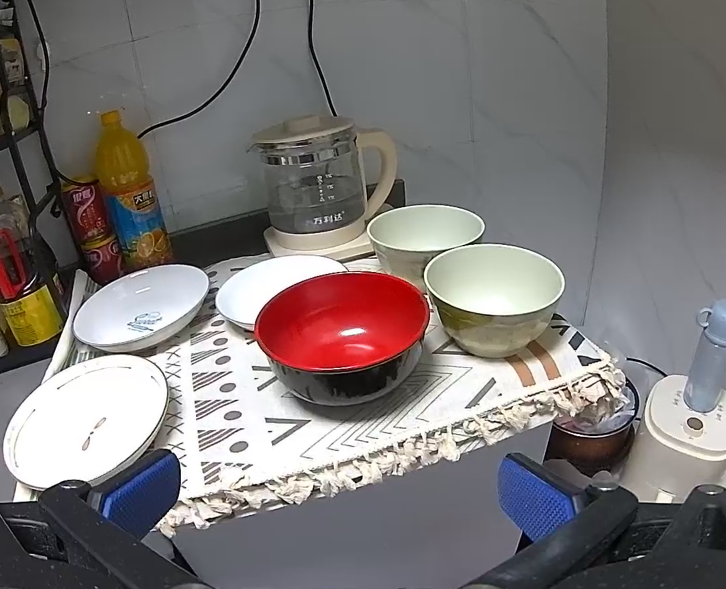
**Question:** How far from the camera would you say point [725, 196] is in meters? Roughly is fine. Tell me briefly.
**Answer:** About 0.77 meters.

**Question:** How far into the scene is point [523, 153], counting from the camera in meters? Roughly is fine. Tell me briefly.
**Answer:** 0.99 meters.

**Question:** Please tell me the depth of point [412, 15] as seen from the camera. (in meters) Roughly is fine. Tell me briefly.
**Answer:** About 0.78 meters from the camera.

